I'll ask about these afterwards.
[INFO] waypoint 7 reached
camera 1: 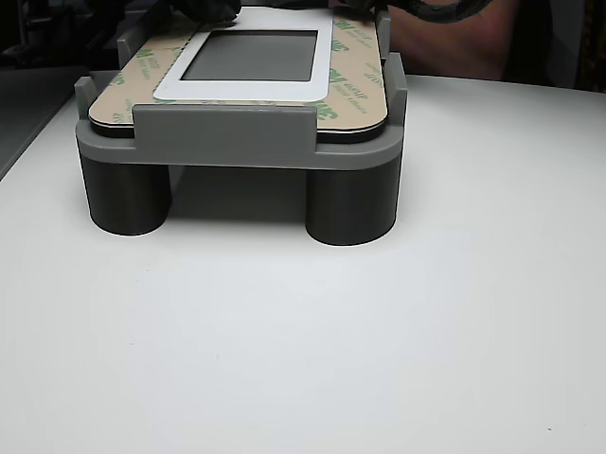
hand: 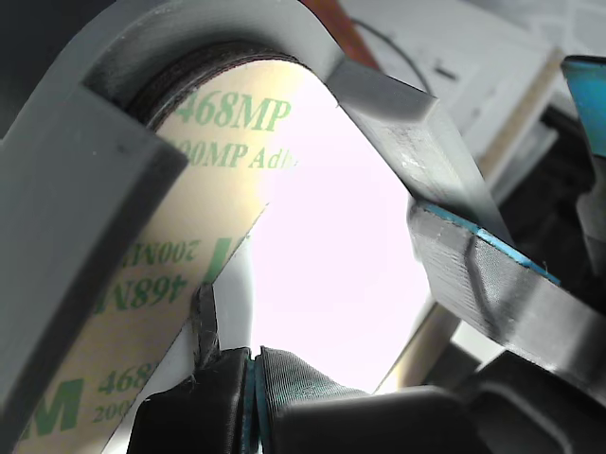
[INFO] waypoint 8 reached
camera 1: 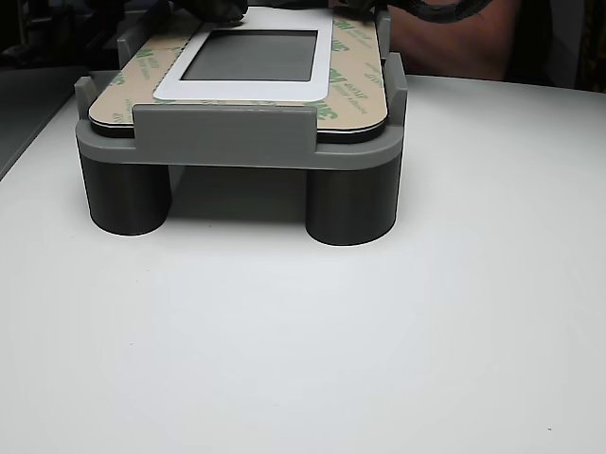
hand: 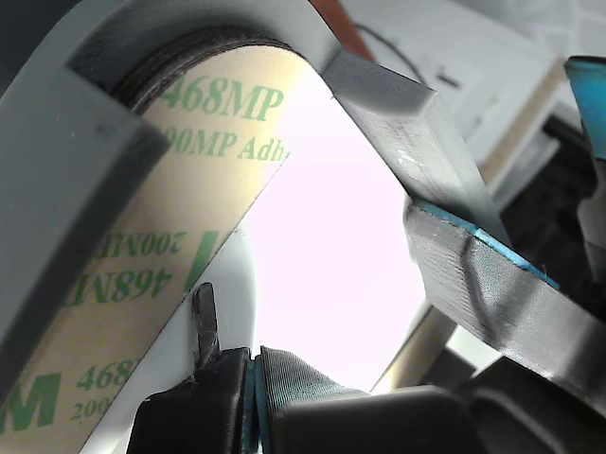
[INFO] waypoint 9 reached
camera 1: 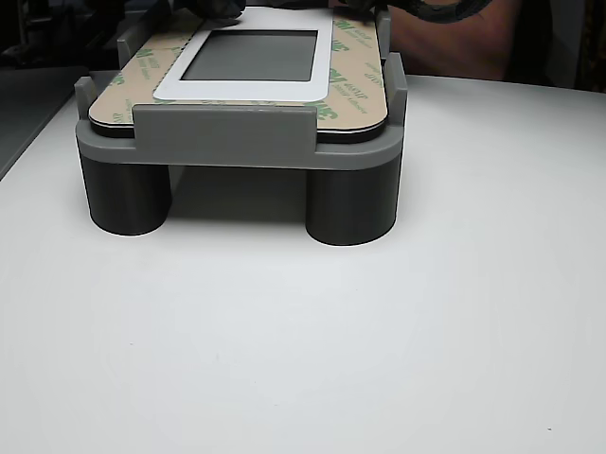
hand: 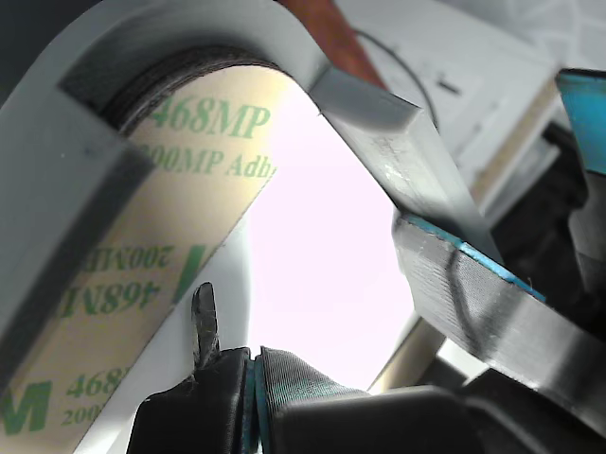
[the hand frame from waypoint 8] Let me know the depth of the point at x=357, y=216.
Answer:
5.4 inches
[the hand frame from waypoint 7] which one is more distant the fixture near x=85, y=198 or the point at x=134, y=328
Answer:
The point at x=134, y=328
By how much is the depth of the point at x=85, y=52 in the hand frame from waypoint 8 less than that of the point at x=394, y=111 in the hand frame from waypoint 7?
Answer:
1.3 inches
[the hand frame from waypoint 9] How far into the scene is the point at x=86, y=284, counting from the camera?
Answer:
3.6 inches
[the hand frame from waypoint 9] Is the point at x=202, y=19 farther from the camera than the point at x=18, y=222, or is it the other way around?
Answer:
The point at x=202, y=19
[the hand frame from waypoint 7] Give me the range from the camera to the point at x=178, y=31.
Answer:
3.5 inches
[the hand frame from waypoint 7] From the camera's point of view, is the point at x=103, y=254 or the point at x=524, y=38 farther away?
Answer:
The point at x=524, y=38
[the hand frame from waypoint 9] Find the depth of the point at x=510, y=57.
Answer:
74.8 inches
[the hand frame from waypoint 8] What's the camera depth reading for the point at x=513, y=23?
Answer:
77.9 inches
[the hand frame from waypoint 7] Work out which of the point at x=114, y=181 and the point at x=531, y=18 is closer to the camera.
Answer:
The point at x=114, y=181
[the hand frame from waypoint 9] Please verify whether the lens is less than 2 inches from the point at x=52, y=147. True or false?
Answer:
False
